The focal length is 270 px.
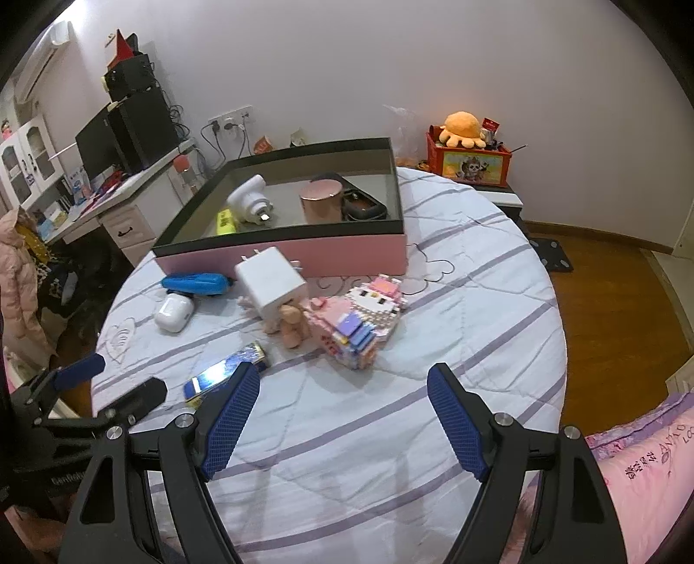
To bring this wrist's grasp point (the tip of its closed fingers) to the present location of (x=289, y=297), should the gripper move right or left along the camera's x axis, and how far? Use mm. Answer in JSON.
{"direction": "left", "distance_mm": 38}

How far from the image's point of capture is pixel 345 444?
0.508 ft

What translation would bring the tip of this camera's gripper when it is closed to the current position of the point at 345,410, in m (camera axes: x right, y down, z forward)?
(0.001, 0.040, 0.042)

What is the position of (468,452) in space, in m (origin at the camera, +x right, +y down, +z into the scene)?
(0.041, 0.050, 0.069)

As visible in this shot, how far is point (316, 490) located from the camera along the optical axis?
0.136m

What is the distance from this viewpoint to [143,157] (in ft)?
2.651

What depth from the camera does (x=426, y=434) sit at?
0.495ft

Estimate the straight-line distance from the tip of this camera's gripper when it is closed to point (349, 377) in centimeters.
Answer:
6.3

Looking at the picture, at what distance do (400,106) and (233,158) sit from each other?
0.843 meters

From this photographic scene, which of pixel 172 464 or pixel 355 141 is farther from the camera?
pixel 355 141

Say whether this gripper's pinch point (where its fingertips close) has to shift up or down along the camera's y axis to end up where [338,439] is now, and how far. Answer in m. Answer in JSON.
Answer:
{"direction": "down", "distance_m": 0.056}

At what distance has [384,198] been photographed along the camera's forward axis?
33.2 centimetres

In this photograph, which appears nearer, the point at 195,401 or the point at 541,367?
the point at 541,367

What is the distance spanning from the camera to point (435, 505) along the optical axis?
0.119m

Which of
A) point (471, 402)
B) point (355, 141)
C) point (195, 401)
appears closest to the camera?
point (471, 402)

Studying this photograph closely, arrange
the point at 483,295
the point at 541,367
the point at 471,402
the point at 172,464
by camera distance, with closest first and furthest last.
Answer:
the point at 172,464 < the point at 471,402 < the point at 541,367 < the point at 483,295

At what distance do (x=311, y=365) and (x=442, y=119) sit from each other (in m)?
1.187

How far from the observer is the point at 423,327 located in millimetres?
204

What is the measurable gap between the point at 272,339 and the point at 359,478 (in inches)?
5.26

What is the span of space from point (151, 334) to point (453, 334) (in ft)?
1.002

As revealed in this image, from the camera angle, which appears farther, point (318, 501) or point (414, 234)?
point (414, 234)

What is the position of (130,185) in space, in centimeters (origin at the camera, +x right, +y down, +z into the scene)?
(-83.4, -44.2, 73.9)

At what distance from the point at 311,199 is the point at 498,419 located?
243 millimetres

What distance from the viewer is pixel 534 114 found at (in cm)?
76.6

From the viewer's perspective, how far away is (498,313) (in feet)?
0.652

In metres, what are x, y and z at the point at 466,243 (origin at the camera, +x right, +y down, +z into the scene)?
(0.132, -0.058, 0.258)

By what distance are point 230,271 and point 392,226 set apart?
0.170 m
